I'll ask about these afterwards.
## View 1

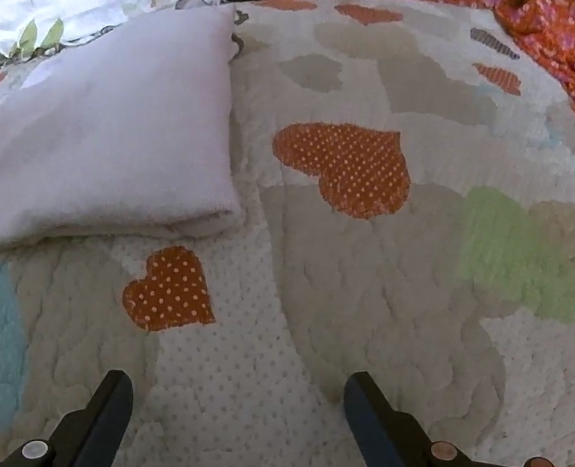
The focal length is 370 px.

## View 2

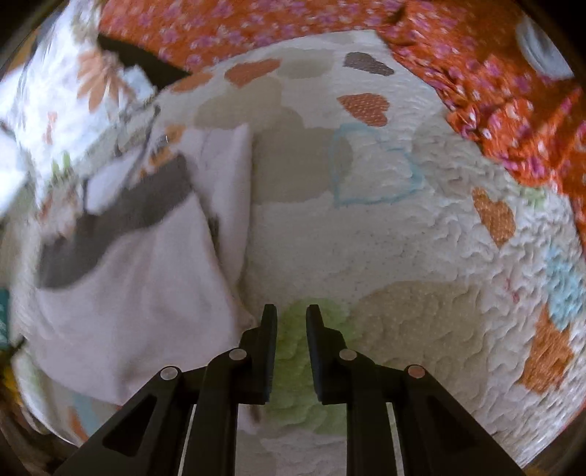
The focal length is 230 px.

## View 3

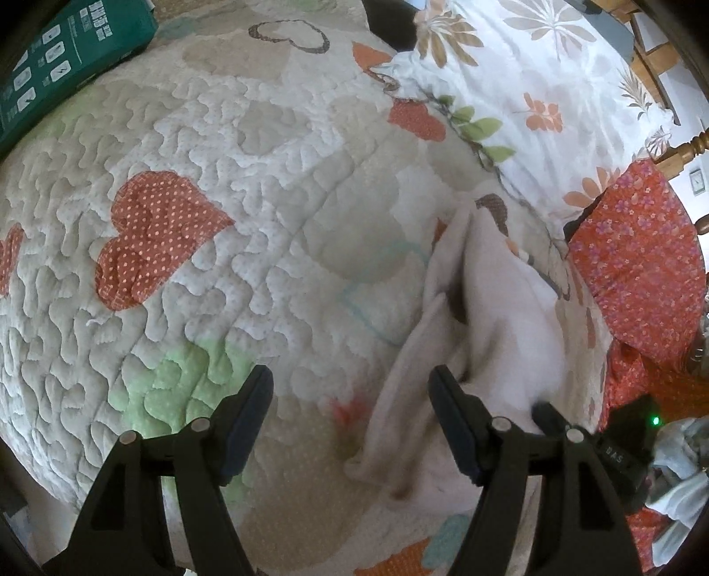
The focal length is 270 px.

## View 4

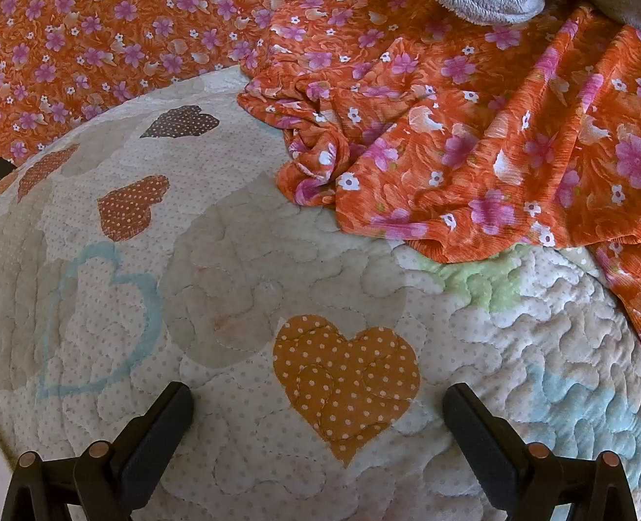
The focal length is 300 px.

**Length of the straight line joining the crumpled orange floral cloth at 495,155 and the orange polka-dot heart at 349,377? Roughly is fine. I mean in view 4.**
The estimated distance from the orange polka-dot heart at 349,377 to the crumpled orange floral cloth at 495,155 is 164 mm.

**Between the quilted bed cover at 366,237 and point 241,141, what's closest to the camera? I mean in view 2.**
The nearer to the camera, of the quilted bed cover at 366,237 and point 241,141, is the quilted bed cover at 366,237.

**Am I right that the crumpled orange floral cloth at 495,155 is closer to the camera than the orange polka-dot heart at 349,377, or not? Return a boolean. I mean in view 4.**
false

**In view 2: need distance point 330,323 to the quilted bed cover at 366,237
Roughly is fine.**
The distance from point 330,323 to the quilted bed cover at 366,237 is 65 mm.

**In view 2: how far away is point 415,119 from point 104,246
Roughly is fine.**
As the crow flies, point 104,246 to point 415,119 is 347 mm.

